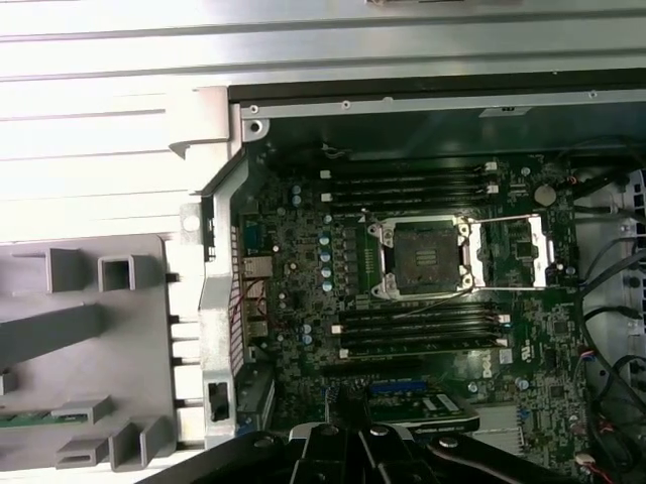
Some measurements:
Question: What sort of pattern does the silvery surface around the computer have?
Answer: It has straight, parallel grooves running across it.

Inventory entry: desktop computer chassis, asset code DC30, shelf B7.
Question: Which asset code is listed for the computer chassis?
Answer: DC30

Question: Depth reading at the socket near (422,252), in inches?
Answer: I'd estimate 14.3in.

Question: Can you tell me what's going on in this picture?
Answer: An opened computer case is seen from above, with a green motherboard inside and dark cables along the right. The case rests on a silvery grooved surface, and a grey plastic panel is on the left. Part of a black gripper shows at the bottom.

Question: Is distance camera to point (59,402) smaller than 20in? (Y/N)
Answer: Y.

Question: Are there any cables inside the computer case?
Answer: Yes, dark cables run along the right side of the case.

